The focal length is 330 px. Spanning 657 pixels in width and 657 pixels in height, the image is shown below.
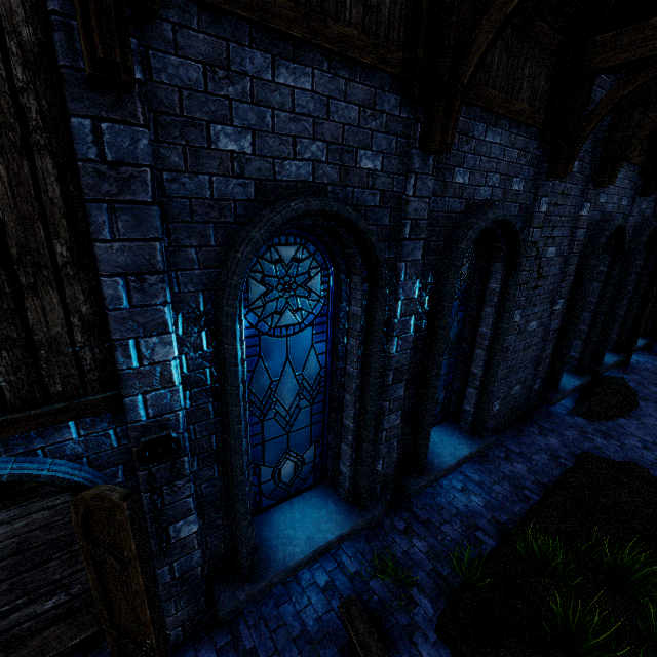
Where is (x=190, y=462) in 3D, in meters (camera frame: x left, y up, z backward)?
(1.32, -1.28, -3.15)

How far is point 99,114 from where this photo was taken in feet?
6.70

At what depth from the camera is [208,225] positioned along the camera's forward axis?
105 inches

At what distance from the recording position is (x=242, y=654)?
11.9ft

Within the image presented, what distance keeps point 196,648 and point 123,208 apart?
4594 millimetres

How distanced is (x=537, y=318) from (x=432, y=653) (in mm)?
5919

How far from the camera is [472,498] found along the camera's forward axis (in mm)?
5758

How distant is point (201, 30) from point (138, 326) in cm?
214

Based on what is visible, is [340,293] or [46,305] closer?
[46,305]

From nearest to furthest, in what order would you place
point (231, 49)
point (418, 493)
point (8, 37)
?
1. point (8, 37)
2. point (231, 49)
3. point (418, 493)

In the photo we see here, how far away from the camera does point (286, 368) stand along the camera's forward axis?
402 cm

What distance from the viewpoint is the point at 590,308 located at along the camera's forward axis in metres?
8.59

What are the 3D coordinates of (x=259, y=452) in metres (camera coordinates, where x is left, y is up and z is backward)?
(0.88, -1.56, -4.15)

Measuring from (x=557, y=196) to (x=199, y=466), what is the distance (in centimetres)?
700

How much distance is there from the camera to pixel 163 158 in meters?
2.35

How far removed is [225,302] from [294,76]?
194cm

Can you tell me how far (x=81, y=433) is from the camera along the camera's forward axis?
266 cm

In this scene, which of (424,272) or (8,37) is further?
(424,272)

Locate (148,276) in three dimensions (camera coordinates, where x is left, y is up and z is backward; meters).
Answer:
(1.35, 0.39, -2.46)

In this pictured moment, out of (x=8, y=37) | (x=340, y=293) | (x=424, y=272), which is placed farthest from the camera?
(x=424, y=272)

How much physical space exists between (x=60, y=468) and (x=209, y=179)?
2.54 m

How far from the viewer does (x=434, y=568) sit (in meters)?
4.59

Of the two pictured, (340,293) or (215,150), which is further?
(340,293)
